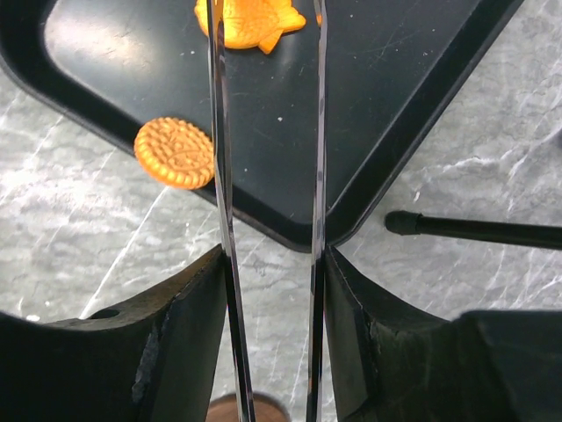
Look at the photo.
how far in front of the tool tip is the fish-shaped orange pastry, along the approach

About 12.7cm.

Please estimate how far the black tray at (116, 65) lies ahead of the gripper tips along its pointing axis.

About 11.4cm.

Right or left: which way to slide the gripper toward the black tray?

Left.

how much do we shift the wrist sideways to center the fingers on the fish-shaped orange pastry

Left 1.4cm.

